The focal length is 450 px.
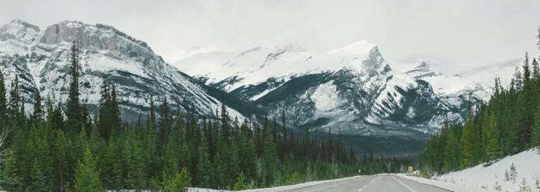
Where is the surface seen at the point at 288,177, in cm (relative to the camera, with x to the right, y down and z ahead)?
(317, 1378, 7583)

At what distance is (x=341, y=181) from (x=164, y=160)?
2829cm

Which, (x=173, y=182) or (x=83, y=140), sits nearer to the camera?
(x=173, y=182)

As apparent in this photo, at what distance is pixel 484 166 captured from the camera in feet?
245

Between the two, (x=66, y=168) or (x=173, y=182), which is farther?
(x=66, y=168)

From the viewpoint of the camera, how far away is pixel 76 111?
261ft

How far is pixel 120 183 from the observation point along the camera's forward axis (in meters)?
56.1

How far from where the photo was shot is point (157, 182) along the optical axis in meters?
60.6

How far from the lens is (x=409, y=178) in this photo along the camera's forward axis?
68239mm

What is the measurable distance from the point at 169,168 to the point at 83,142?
14039 mm

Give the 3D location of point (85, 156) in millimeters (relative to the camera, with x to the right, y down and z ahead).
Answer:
(-17896, 5853, 44185)

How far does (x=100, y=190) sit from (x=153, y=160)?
90.4 ft

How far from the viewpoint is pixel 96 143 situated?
2325 inches

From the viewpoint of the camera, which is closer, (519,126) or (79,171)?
(79,171)

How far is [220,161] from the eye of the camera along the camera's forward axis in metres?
76.8

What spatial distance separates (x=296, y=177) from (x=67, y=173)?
31.7m

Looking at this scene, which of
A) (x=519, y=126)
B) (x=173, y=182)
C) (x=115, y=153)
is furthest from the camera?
(x=519, y=126)

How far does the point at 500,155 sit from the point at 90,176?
6666cm

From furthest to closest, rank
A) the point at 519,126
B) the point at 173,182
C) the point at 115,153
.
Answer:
the point at 519,126 → the point at 115,153 → the point at 173,182

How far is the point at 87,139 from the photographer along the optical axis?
62.9 meters

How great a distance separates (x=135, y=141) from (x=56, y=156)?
1499 centimetres

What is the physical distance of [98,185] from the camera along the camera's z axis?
40.9m

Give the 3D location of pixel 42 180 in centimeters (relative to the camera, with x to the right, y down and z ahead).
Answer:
(-2358, 877, 4735)
